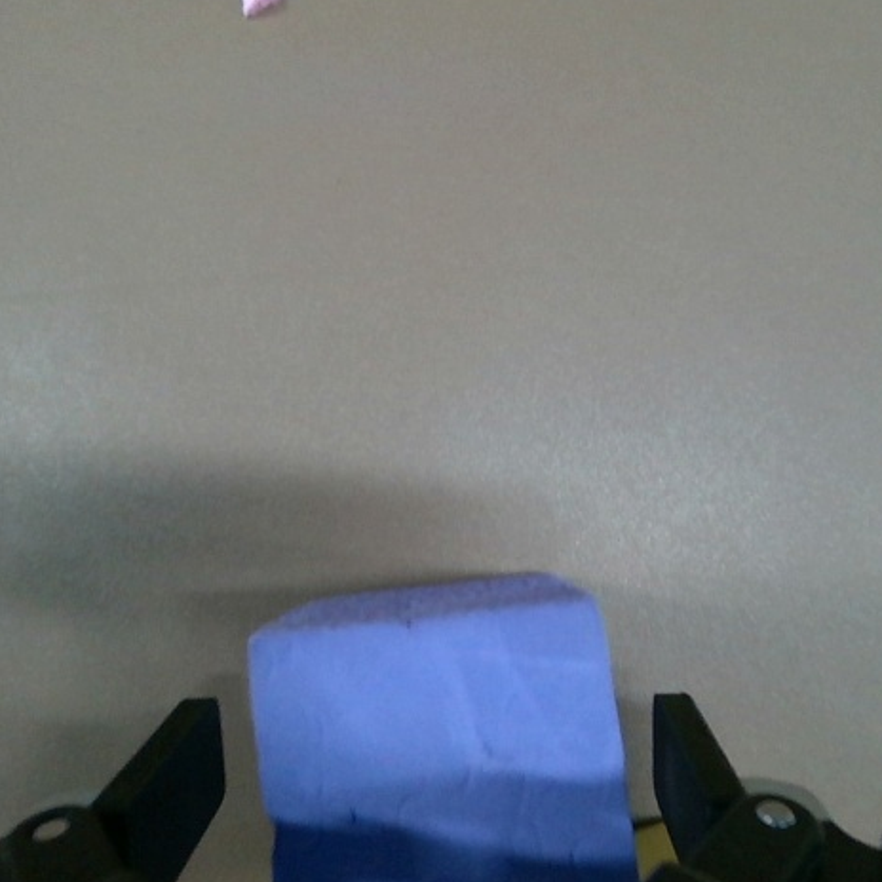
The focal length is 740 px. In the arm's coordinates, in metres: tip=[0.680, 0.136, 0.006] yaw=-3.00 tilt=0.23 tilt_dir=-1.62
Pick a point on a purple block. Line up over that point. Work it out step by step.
Purple block: pixel (436, 719)
Where the gripper would land: (438, 706)
Gap right in the image ≈ 0.001 m
Gap up in the image ≈ 0.011 m
Image right, in the arm's axes = (cos(yaw), sin(yaw)) = (cos(-3.00), sin(-3.00)) = (-0.990, -0.141)
Image up, in the arm's axes = (-sin(yaw), cos(yaw)) = (0.141, -0.990)
Move = gap right × image right + gap up × image up = 0.001 × (-0.990, -0.141) + 0.011 × (0.141, -0.990) = (0.001, -0.011) m
Goal = tip + move = (0.680, 0.136) + (0.001, -0.011) = (0.681, 0.125) m
Distance to move = √(0.001² + (-0.011)²) = 0.011 m
Lined up to begin with (within 0.02 m)? 0.011 < 0.02, so yes
